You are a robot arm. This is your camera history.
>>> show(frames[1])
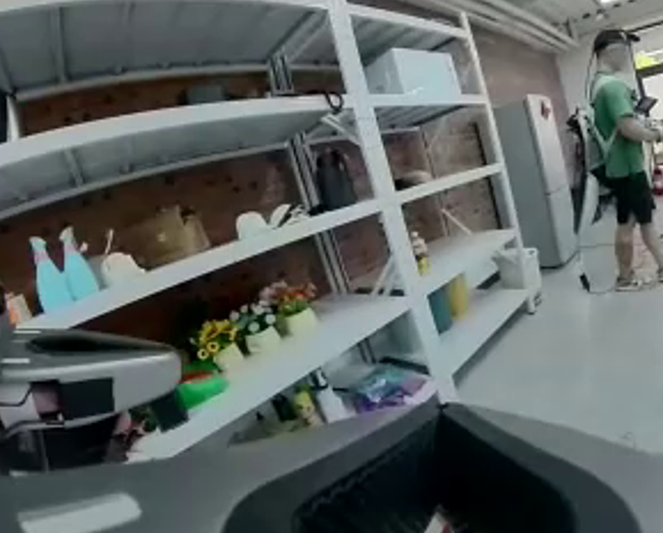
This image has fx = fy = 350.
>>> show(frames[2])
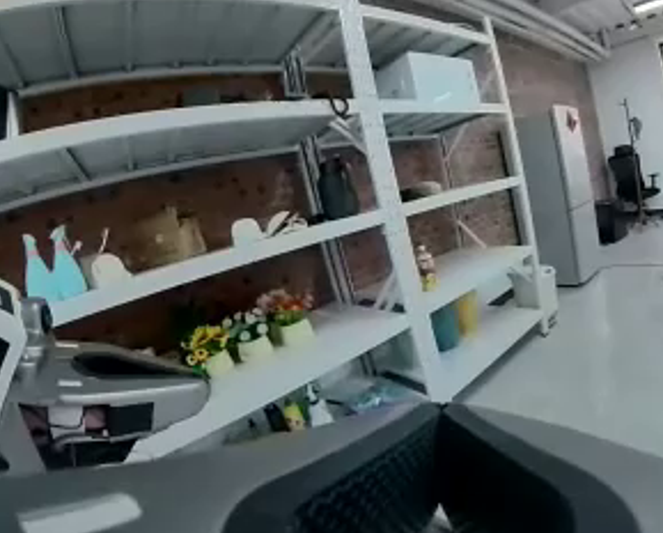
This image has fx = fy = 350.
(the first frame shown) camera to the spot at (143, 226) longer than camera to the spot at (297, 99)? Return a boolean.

True

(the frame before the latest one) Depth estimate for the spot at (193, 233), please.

Roughly 4.0 feet.

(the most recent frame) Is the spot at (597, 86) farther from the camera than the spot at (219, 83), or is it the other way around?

The spot at (597, 86) is the farther one.

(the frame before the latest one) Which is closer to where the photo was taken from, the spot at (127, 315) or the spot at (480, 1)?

The spot at (127, 315) is in front.

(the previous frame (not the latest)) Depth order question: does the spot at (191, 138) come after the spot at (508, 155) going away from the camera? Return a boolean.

False

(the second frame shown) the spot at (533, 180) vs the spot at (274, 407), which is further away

Looks like the spot at (533, 180).

